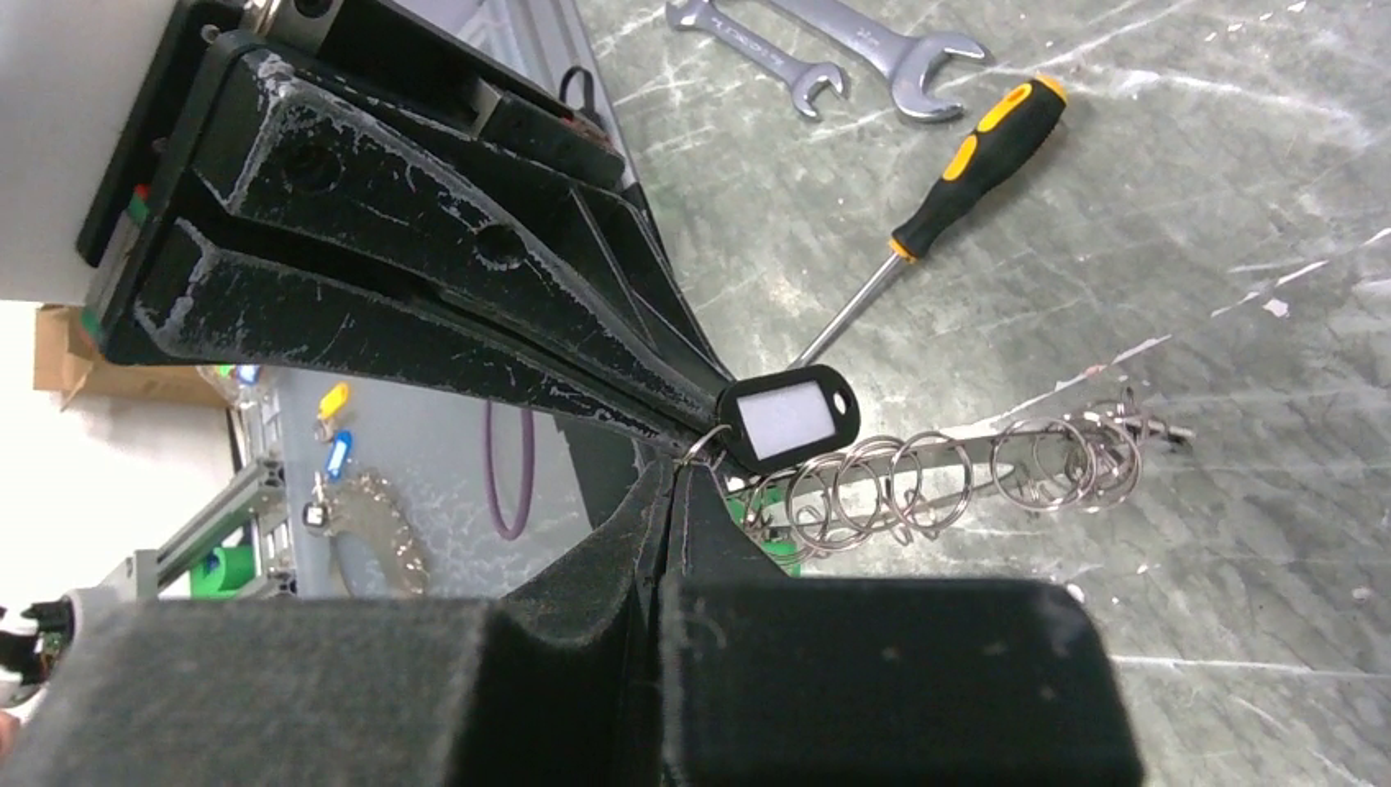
Work out whether the black key tag at (789, 410) or the yellow-and-black screwdriver at (1011, 131) is the more distant one.
the yellow-and-black screwdriver

would the black key tag at (789, 410) be more than 4 centimeters across
Reply YES or NO.
NO

How much length does the black key tag at (789, 410) have?
3.3 centimeters

